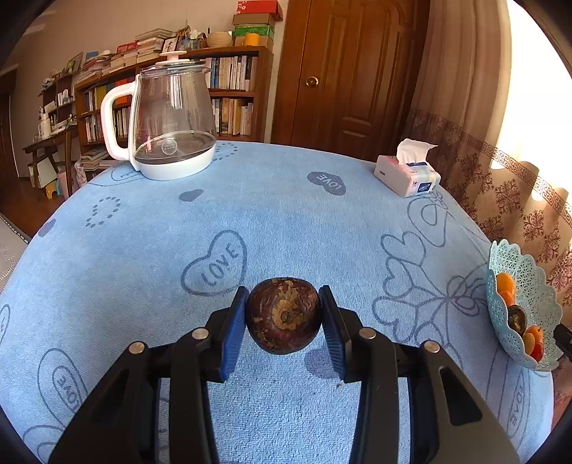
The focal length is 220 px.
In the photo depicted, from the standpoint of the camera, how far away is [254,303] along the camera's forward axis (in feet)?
0.334

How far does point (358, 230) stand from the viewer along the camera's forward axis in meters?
0.260

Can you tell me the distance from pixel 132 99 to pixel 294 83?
3.692 feet

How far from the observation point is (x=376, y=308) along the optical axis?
0.181 meters

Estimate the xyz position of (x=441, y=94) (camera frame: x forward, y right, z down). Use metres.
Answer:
(0.655, 0.726, -0.652)

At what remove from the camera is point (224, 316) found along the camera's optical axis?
86 millimetres

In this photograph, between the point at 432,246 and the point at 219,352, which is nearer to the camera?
the point at 219,352

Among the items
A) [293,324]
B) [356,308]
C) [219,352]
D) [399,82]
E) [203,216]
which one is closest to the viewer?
[219,352]

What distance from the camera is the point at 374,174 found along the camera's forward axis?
0.408m

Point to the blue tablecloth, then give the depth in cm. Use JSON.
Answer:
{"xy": [286, 214], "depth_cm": 26.6}

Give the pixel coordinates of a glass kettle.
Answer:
[168,121]

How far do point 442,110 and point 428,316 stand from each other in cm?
101.6

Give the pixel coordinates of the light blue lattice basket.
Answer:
[533,282]

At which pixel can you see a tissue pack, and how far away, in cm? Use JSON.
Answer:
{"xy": [406, 175], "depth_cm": 33.8}

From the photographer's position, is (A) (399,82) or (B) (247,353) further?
(A) (399,82)

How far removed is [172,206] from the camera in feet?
0.813

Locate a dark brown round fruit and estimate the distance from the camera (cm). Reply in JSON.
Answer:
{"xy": [282, 316], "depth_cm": 9.8}

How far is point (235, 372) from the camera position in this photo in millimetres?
127

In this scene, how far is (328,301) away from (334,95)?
4.373 feet

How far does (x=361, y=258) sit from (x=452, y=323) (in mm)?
129

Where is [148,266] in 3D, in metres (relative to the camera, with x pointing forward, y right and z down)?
(0.179, -0.128, 0.030)

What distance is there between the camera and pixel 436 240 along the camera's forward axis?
0.268m
